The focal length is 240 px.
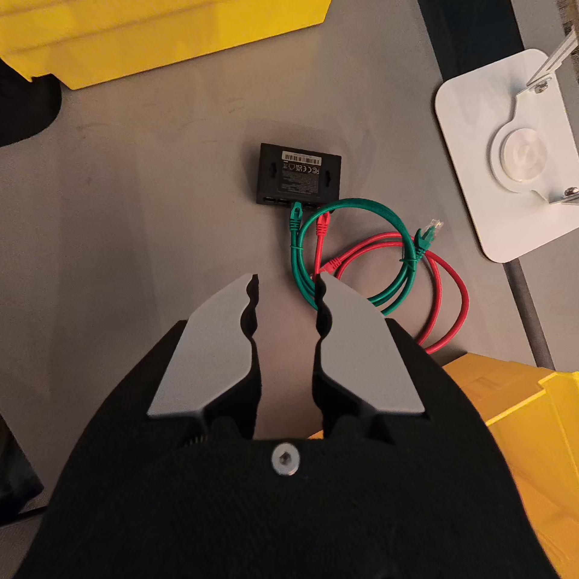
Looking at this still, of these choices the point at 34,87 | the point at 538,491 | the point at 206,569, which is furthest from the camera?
the point at 538,491

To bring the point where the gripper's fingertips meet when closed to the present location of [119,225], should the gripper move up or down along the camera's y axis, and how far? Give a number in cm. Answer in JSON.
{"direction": "up", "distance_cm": 5.9}

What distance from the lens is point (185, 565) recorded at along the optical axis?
3.8 centimetres

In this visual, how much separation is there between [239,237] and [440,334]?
27.0cm

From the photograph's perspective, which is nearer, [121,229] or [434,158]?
[121,229]

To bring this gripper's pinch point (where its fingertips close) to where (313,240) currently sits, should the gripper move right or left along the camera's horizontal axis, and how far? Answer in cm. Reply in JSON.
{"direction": "right", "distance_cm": 2.8}

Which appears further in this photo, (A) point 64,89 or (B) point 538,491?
(B) point 538,491

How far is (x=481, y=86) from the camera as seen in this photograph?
0.29m

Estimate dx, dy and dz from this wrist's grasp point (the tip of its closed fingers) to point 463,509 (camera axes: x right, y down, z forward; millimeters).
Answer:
(33, 46, -101)

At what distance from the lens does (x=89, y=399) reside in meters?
0.25

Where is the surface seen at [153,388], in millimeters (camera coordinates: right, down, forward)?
(-38, 28, 69)

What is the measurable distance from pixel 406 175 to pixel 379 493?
1.047 feet

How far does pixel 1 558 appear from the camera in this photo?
1.137ft

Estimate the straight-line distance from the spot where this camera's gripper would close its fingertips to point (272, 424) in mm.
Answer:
213

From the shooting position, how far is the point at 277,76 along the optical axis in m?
0.26

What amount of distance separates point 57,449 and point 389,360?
13.85 inches

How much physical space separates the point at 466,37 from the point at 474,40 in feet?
0.04

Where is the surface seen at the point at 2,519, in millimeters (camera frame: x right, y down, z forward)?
(-426, 342, 360)

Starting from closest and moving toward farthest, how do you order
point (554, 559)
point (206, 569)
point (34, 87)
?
1. point (206, 569)
2. point (34, 87)
3. point (554, 559)

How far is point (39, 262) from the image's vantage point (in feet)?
0.79

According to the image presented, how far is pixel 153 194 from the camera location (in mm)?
250

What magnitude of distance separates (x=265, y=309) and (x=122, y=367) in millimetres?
161

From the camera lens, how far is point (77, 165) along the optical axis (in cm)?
24.0

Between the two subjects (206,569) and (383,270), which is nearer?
(206,569)

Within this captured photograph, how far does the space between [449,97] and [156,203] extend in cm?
35.1

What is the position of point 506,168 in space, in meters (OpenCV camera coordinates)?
(0.258, -0.144, 0.288)

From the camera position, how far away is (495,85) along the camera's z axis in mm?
289
